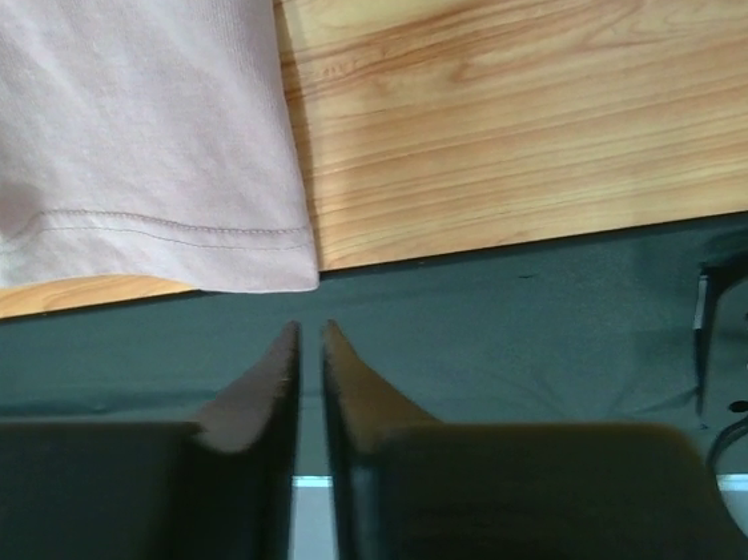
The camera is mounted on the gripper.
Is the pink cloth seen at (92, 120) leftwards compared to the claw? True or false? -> true
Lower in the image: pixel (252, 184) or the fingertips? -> the fingertips
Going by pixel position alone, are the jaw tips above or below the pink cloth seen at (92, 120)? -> below
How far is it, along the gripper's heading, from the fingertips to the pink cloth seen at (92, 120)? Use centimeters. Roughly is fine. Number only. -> 5
